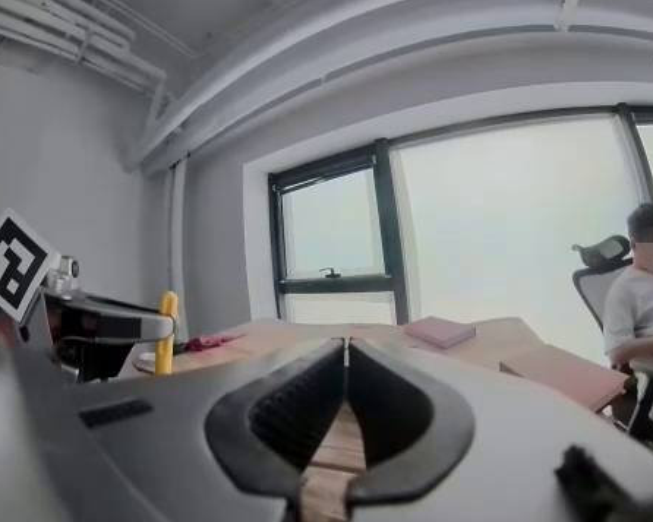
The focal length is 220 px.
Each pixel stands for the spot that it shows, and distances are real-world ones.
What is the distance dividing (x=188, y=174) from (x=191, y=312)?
127.7cm

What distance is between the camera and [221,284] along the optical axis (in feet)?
5.364

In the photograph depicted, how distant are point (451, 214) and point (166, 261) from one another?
219.4cm

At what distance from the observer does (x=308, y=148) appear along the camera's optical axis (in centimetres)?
133.5

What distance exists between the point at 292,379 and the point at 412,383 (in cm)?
4.0

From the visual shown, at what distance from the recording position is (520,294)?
1.015m

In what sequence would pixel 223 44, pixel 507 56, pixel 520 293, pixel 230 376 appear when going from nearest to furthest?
pixel 230 376 → pixel 507 56 → pixel 520 293 → pixel 223 44

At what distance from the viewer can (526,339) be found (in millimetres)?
545

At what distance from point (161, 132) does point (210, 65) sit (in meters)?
0.840

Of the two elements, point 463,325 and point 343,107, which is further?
point 343,107

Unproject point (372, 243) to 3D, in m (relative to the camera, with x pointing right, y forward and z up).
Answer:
(0.303, 1.426, 0.113)

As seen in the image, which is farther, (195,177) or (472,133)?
(195,177)

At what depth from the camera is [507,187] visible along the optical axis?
3.289ft

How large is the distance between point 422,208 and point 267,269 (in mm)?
1178

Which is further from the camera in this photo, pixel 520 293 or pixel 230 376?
pixel 520 293

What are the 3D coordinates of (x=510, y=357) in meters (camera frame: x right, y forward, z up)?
(0.506, 0.489, -0.291)

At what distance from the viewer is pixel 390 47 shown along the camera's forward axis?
0.709 meters

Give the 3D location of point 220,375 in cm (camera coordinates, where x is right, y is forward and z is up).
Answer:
(-3.7, 7.1, -4.0)

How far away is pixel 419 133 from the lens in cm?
116.7

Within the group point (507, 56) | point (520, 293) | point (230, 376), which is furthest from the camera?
point (520, 293)

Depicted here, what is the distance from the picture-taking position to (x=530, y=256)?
973 mm

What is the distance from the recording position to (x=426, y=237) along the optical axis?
1.263 metres

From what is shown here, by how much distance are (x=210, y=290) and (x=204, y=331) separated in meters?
0.400
